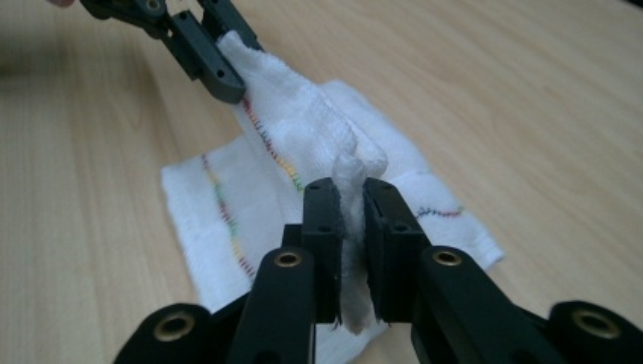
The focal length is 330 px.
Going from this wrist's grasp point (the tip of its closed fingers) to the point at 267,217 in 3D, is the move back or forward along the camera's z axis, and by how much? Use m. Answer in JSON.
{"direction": "forward", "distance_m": 0.071}

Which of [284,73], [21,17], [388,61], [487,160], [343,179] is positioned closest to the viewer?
[343,179]

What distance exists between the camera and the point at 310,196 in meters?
0.085

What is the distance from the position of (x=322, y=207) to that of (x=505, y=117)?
207 millimetres

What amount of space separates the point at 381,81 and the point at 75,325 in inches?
9.46

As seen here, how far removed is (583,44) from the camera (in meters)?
0.283

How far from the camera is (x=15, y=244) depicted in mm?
177

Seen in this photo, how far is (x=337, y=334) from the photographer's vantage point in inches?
5.60

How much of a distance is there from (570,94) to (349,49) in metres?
0.174

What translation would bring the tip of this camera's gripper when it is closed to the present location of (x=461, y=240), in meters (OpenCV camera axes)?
(0.065, 0.024, 0.060)

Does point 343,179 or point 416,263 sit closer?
point 416,263

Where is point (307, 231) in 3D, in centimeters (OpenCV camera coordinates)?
(-0.3, 1.1, 7.0)

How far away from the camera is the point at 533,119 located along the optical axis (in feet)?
0.760

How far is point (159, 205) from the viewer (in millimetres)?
192

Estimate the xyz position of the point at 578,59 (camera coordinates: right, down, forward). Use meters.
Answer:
(0.214, -0.101, 0.271)

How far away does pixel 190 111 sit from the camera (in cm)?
23.6

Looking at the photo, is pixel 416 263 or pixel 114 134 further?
pixel 114 134

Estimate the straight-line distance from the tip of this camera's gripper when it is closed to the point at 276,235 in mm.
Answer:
75

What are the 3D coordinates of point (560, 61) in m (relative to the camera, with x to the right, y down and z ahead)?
(0.198, -0.099, 0.270)

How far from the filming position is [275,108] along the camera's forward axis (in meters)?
0.141

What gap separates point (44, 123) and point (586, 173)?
36.3 cm

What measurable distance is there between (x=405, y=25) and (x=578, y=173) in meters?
0.187

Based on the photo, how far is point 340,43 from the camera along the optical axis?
11.16 inches

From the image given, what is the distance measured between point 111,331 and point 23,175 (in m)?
0.125

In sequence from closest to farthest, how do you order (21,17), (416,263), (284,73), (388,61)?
(416,263) < (284,73) < (388,61) < (21,17)

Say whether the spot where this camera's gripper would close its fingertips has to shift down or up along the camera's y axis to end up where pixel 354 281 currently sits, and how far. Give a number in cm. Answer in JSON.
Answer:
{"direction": "down", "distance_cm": 2.1}

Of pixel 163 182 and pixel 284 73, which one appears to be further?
pixel 163 182
